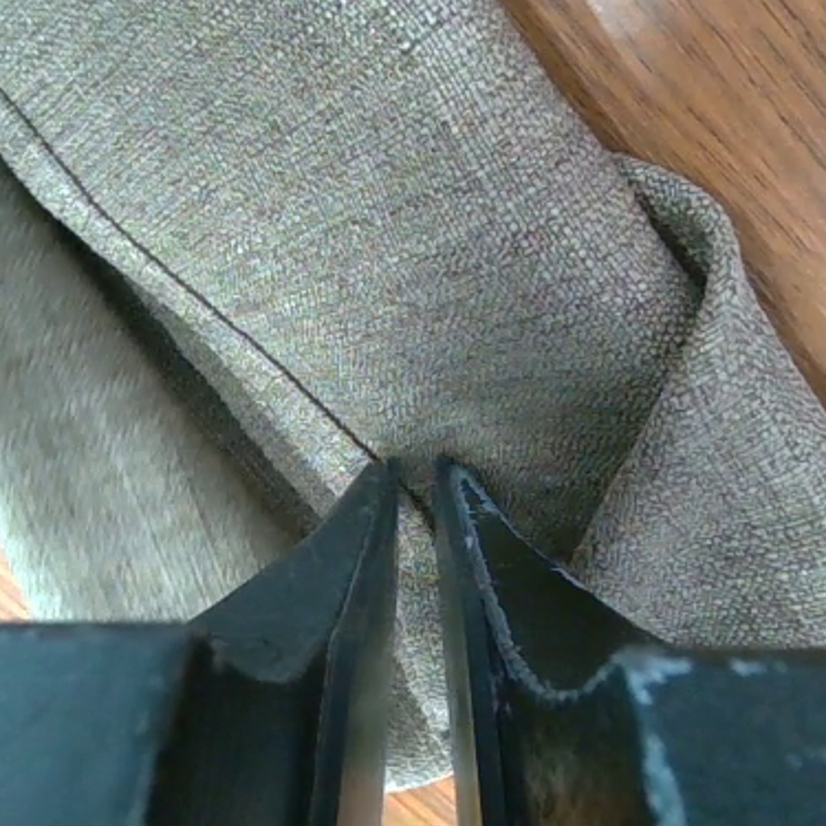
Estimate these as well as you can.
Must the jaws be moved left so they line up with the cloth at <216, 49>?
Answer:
yes
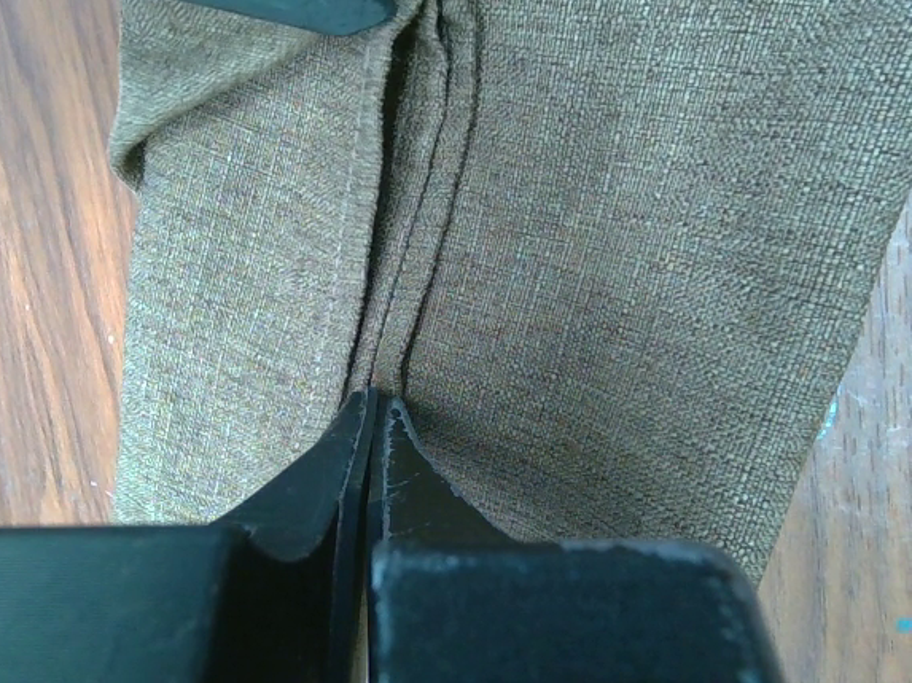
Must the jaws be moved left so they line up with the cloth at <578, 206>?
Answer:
no
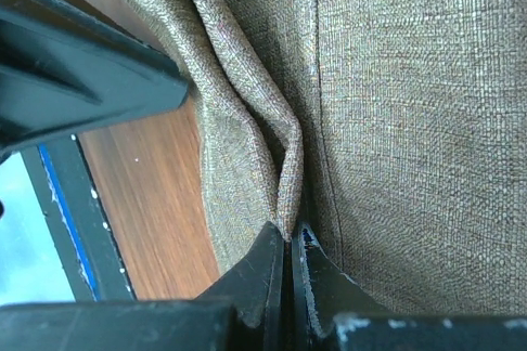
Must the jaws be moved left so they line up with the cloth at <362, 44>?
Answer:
no
